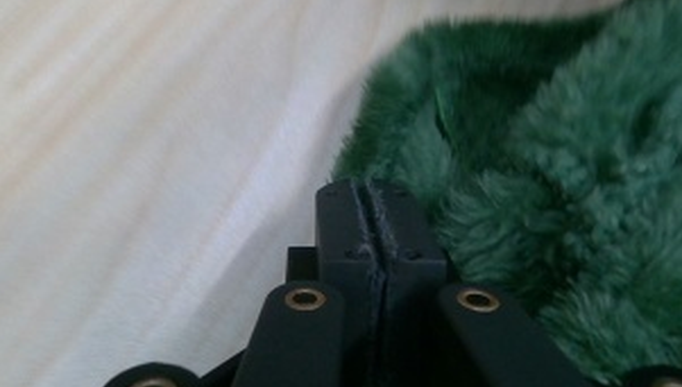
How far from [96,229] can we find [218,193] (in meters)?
0.031

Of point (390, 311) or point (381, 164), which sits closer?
point (390, 311)

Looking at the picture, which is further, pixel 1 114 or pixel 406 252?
pixel 1 114

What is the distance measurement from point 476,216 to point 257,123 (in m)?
0.067

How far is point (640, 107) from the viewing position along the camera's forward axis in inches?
3.71

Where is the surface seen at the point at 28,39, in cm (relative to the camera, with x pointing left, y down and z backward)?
(9.1, -4.5, -13.8)

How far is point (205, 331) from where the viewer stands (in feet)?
0.362

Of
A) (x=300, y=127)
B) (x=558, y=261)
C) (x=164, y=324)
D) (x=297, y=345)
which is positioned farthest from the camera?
(x=300, y=127)

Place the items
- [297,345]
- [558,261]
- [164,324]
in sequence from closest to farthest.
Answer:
[297,345] → [558,261] → [164,324]

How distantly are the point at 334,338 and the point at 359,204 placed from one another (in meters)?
0.034

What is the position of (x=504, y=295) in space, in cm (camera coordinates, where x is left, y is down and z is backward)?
(-2.3, 1.5, -7.2)

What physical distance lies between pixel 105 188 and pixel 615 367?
0.114m

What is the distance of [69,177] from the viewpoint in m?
0.122

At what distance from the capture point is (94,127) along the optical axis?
128mm

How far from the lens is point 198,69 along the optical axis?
0.138 metres

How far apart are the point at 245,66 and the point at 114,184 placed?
4.9cm

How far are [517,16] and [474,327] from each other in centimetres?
11.9

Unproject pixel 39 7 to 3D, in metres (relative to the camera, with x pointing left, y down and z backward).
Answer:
(0.091, -0.056, -0.142)

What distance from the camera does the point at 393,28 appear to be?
0.486ft

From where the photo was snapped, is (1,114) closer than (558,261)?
No

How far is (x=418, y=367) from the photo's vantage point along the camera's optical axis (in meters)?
0.080

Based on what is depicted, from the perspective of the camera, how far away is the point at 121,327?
0.359 feet

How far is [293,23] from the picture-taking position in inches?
5.76
